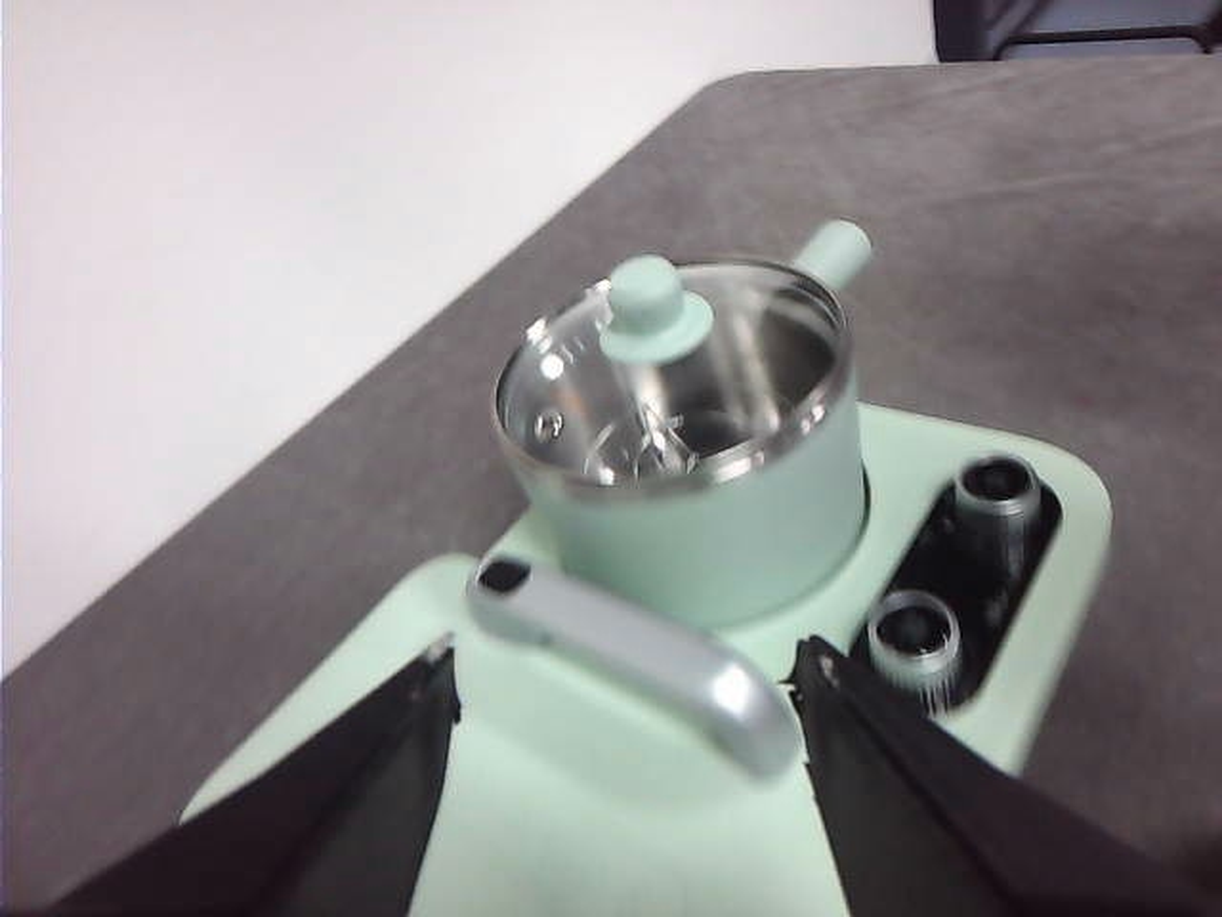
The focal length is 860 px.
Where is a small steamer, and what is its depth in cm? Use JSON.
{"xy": [718, 509], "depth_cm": 32.8}
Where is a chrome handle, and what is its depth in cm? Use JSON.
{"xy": [642, 661], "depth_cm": 29.2}
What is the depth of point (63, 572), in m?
0.596
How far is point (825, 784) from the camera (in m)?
0.107
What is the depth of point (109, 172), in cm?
56.7
